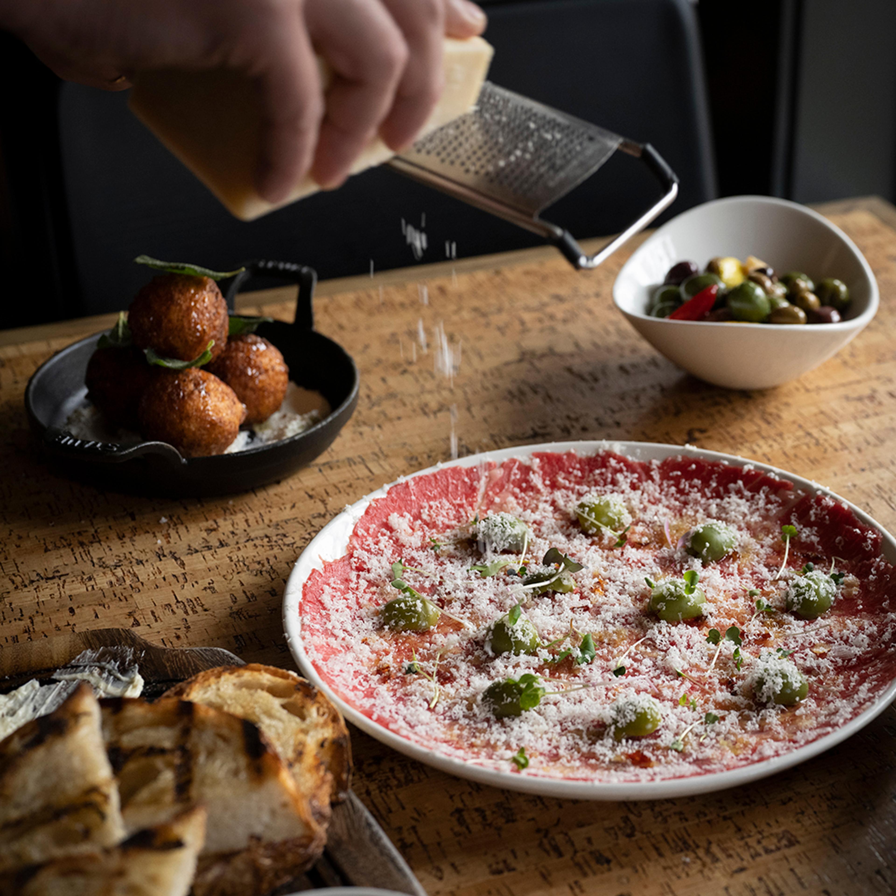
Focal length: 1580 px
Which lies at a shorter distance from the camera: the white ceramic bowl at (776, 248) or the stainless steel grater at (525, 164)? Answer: stainless steel grater
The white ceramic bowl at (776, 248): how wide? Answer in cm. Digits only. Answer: 13.4
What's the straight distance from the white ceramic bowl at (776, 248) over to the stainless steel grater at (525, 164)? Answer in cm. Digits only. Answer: 22.3
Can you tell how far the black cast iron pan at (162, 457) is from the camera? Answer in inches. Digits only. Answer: 26.3
